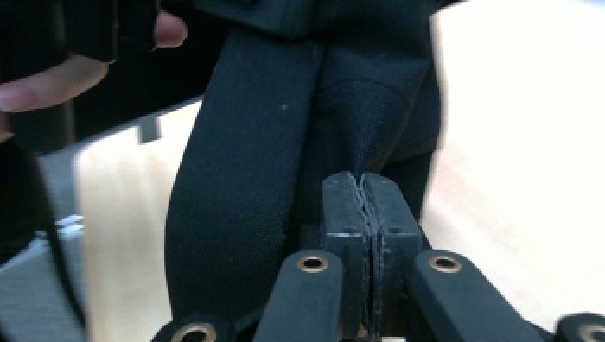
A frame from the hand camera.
Q: Can you tell how far pixel (510, 11) is from the camera, in mm? A rough figure will do. Number only.
A: 448
Q: Pixel (510, 11) and pixel (604, 247): distance, in mm? A rough figure will do. Number only.
A: 348
Q: What is the distance between the camera and pixel (507, 42), in mm? A rough figure will do. Number only.
A: 395
Q: Quick one: depth of pixel (163, 275), in mm? A rough figure will do. Number only.
A: 249
Q: Would you say pixel (495, 237) lies more than 560 mm from where the camera is?
A: No
Q: Tell me the distance from the viewpoint to pixel (147, 337). [mm] A rough figure will do. Number only.
A: 218
Q: Is pixel (583, 144) nearer to the point the photo was taken from than pixel (604, 247)?
A: No
